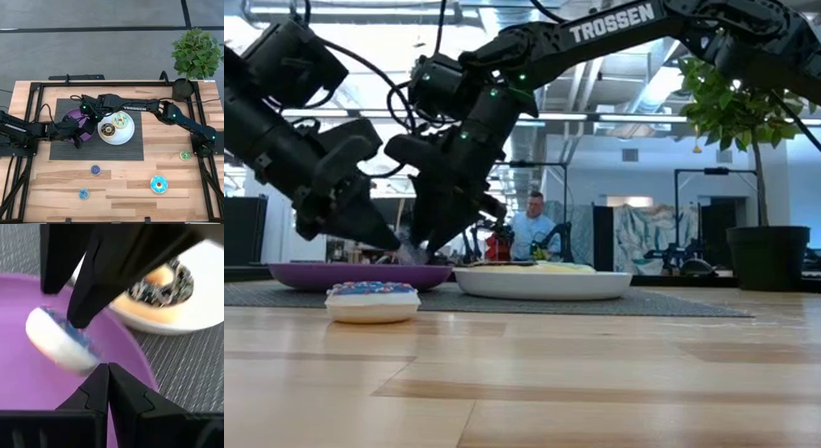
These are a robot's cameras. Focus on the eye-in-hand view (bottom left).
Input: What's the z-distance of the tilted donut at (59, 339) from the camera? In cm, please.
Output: Estimated at 9.3 centimetres.
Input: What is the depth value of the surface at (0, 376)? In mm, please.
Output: Somewhere near 126 millimetres.
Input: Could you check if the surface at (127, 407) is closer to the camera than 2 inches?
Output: no
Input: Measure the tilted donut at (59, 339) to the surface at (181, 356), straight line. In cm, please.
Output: Straight line: 12.8 centimetres.
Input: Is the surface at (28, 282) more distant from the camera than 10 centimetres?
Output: yes
